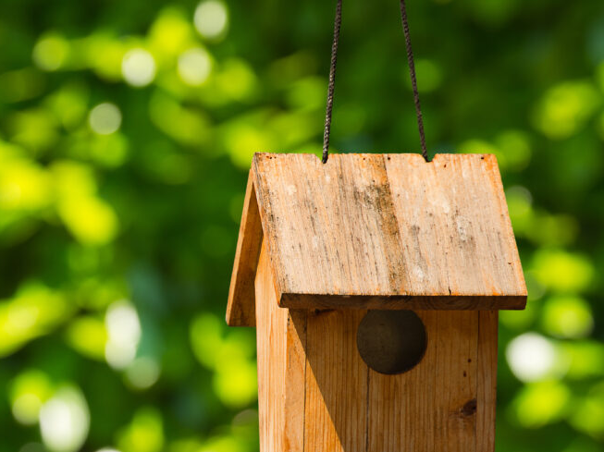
**What depth does the camera see the birdhouse side panel seen at [279, 381] at, in millimetres?**
about 862 millimeters

**Please determine how far apart the birdhouse roof seen at [376, 233] and the birdhouse side panel seen at [279, 381] are. Answer in millimetres.**
about 99 millimeters

**depth of the wooden birdhouse seen at [376, 344]
Answer in millimetres.**
about 886 millimeters

**How far from the camera would you say the circular entrance hole seen at [391, 340] is, in millimetres?**
about 886 millimeters

